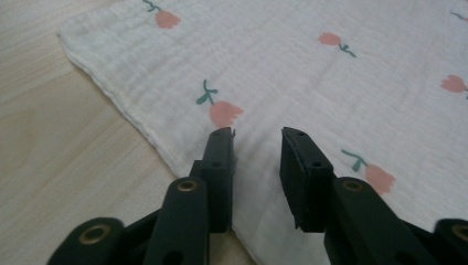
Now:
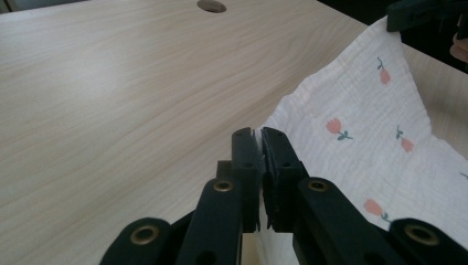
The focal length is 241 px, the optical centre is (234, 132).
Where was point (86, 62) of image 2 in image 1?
out of view
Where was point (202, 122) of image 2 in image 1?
out of view
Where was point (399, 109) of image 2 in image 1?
out of view
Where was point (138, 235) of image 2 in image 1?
on the gripper
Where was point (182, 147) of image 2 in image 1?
out of view
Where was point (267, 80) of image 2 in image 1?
out of view
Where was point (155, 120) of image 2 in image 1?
out of view
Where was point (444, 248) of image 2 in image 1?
on the gripper
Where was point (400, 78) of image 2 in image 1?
out of view
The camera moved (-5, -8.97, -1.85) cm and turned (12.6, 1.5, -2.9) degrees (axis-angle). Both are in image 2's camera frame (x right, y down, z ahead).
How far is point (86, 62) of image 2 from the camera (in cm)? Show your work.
Same point in image 1: out of view, so can't triangulate
Depth by eye ≈ 24.9 cm
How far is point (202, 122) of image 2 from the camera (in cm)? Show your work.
Same point in image 1: out of view, so can't triangulate
Depth by eye ≈ 22.8 cm
